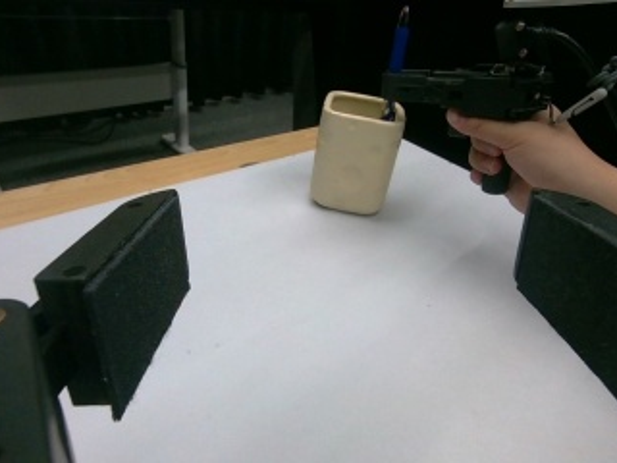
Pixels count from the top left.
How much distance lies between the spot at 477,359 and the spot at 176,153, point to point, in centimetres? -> 184.1 cm
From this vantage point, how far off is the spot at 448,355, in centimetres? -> 30.4 cm
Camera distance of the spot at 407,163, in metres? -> 0.584 m
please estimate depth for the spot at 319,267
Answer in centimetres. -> 37.4 cm
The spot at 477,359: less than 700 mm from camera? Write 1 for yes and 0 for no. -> 1
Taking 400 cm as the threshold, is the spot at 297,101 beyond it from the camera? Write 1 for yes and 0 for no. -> 0
